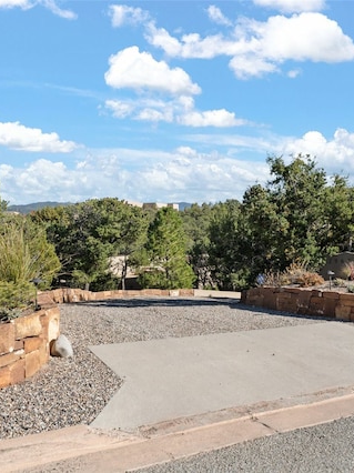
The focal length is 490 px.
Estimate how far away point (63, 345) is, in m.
6.18
